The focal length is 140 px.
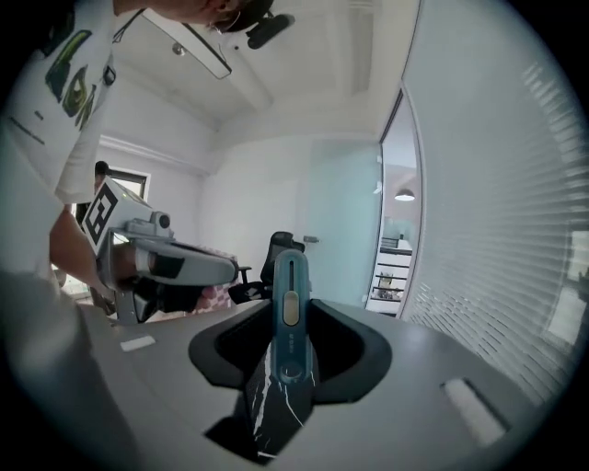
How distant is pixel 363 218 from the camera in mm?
1545

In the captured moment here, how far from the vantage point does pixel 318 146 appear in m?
1.671

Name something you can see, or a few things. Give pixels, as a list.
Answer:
- slim teal utility knife (290, 277)

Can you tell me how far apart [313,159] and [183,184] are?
230.7 centimetres

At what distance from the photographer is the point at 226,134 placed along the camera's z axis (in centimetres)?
219.9

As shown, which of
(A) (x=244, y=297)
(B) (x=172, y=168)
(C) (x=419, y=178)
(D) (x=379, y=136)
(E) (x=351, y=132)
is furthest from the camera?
(B) (x=172, y=168)

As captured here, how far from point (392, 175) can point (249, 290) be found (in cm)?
254.5

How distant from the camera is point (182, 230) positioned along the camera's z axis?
2.156 meters

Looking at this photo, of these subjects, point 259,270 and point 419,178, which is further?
point 259,270

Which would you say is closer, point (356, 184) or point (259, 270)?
point (356, 184)

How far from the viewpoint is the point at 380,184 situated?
1458mm

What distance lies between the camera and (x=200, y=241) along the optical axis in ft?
7.890

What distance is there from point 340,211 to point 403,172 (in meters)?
1.304

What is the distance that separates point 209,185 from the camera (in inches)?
90.46

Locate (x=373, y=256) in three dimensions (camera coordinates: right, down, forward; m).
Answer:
(0.943, 0.281, 1.522)

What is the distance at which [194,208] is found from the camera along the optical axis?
234.8cm

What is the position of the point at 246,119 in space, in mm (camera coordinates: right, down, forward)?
(-896, -2116, 2079)

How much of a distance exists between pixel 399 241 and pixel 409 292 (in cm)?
175.8
